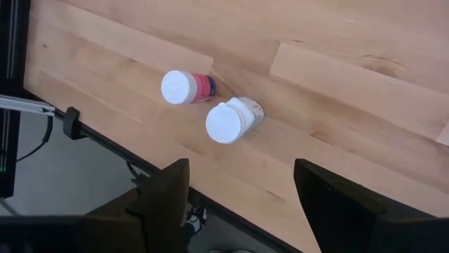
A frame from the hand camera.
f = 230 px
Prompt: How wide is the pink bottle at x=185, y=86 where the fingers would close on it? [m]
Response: 0.035 m

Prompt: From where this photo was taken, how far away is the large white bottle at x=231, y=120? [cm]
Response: 22.9 cm

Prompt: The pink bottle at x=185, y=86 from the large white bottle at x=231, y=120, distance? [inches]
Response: 2.6 in

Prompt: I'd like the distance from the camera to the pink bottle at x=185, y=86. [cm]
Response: 25.1 cm

